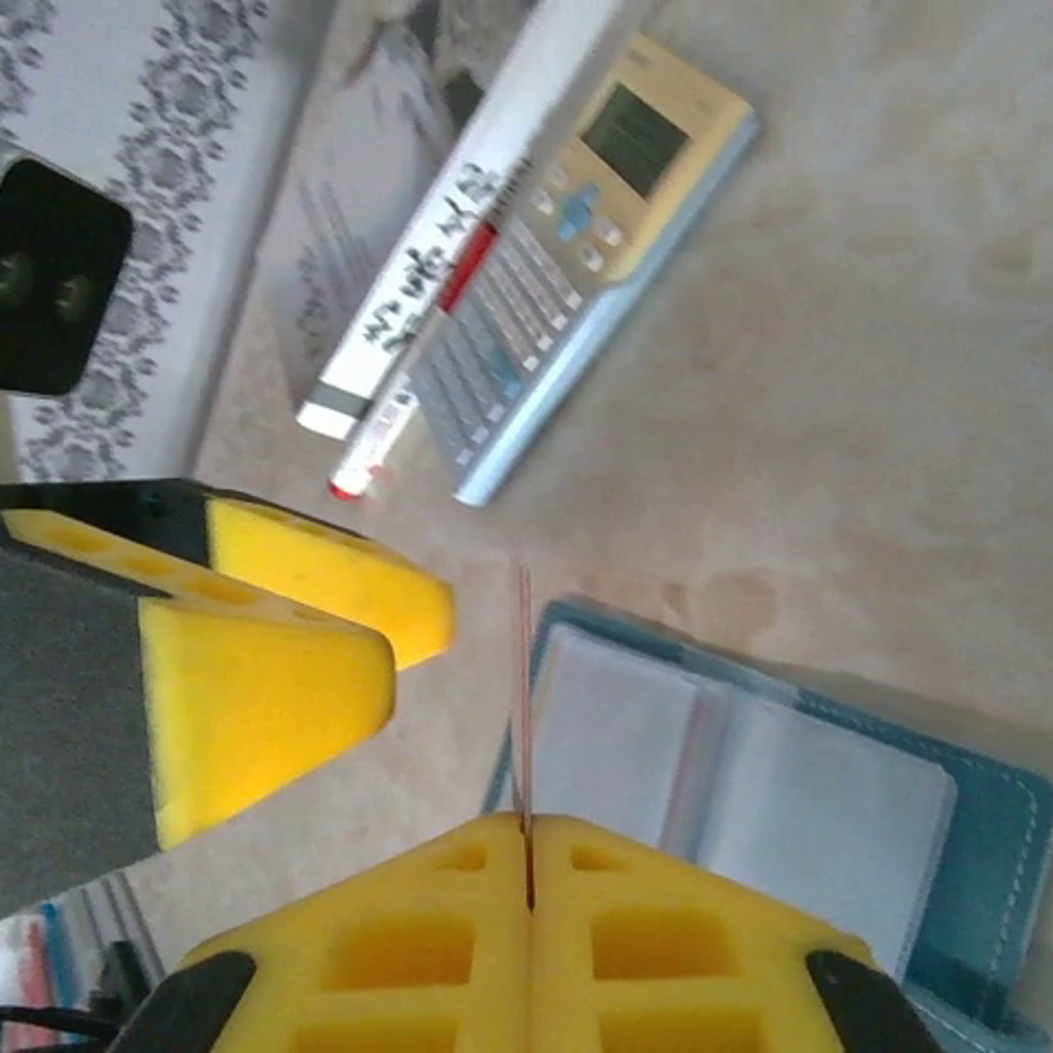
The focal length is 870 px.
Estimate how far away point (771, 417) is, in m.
0.23
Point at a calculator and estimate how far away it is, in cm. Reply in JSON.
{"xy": [604, 207], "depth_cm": 28.9}
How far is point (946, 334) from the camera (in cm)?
19.9
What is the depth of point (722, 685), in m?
0.21
